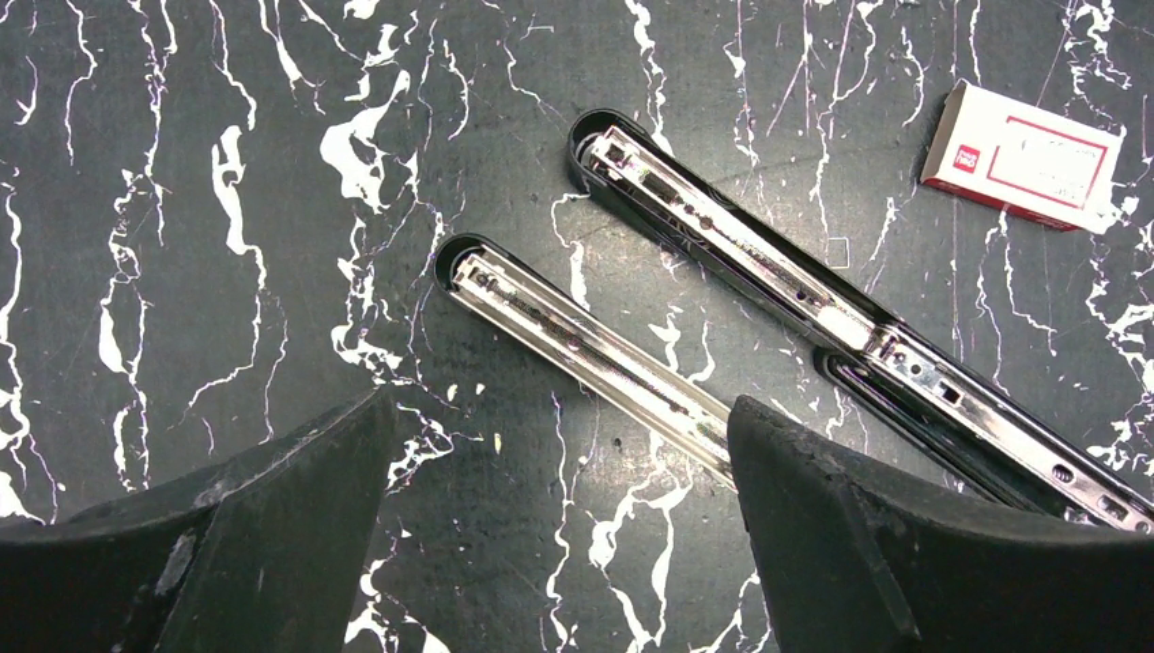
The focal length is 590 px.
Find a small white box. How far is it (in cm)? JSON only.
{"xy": [1025, 153], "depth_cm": 23.5}
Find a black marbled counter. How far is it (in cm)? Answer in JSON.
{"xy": [163, 204], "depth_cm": 24.2}
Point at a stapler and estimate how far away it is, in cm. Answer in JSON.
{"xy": [762, 265], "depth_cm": 22.4}
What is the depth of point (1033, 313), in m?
0.25
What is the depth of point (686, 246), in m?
0.23
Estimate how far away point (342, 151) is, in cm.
24.2
